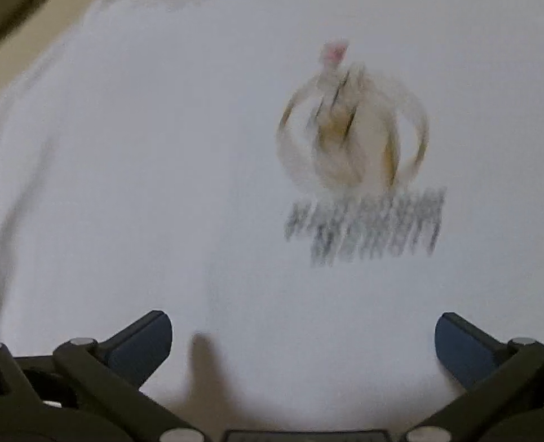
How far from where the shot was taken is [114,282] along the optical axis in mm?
190

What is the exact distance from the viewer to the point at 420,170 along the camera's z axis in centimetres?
19.9

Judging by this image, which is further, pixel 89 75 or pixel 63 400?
pixel 89 75

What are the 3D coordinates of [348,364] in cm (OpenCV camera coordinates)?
(3.0, 5.8, 16.2)

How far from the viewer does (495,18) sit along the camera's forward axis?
250mm

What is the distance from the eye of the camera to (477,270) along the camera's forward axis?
172 millimetres

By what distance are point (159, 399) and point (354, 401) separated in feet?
0.267

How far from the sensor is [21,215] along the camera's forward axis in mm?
216

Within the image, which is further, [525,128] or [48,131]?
[48,131]

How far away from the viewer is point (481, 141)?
203 millimetres

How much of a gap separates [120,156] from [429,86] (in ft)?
0.592

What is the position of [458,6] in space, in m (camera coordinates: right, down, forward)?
(0.134, -0.158, 0.258)

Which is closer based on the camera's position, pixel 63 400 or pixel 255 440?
pixel 255 440

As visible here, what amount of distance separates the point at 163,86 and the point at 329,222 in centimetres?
13.7

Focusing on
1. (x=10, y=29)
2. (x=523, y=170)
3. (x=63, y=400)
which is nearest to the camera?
(x=63, y=400)

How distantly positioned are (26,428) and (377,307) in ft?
0.472

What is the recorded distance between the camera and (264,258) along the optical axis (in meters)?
0.188

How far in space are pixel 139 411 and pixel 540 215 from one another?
0.647ft

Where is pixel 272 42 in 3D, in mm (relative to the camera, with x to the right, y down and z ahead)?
(-2, -114, 252)

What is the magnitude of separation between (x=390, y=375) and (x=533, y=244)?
0.094 m

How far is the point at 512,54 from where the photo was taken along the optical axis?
231 millimetres

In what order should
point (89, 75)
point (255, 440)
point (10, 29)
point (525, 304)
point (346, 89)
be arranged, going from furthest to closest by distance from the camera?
point (10, 29) → point (89, 75) → point (346, 89) → point (525, 304) → point (255, 440)

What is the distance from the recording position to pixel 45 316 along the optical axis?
0.186 m
